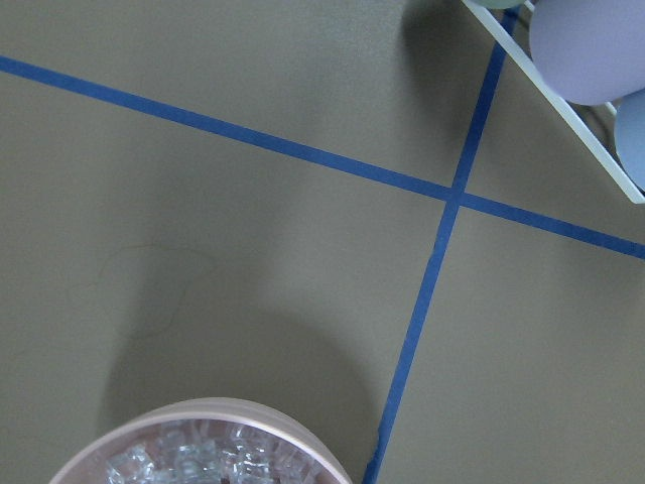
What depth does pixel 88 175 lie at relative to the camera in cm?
32.7

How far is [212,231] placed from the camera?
0.331m

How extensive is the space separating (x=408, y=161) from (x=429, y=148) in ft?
0.058

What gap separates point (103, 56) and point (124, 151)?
0.218ft

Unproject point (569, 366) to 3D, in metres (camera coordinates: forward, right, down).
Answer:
(0.343, 0.182, 0.093)

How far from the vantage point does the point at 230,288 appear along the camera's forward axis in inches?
13.15

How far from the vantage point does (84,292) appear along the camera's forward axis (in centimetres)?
33.1

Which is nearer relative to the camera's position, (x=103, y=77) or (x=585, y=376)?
(x=103, y=77)

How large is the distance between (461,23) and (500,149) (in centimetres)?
9.3

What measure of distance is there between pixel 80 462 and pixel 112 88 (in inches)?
9.34

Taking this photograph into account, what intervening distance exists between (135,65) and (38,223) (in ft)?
0.427

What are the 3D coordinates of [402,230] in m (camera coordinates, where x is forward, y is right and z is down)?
(0.335, 0.057, -0.007)

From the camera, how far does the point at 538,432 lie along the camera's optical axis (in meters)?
0.346

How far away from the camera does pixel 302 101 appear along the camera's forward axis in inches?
12.89

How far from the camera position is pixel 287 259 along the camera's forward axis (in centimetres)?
33.4

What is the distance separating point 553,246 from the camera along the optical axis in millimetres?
338

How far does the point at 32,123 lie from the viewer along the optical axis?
1.062 ft

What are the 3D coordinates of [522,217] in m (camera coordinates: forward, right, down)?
(0.336, 0.143, -0.017)

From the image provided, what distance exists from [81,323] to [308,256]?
0.169m
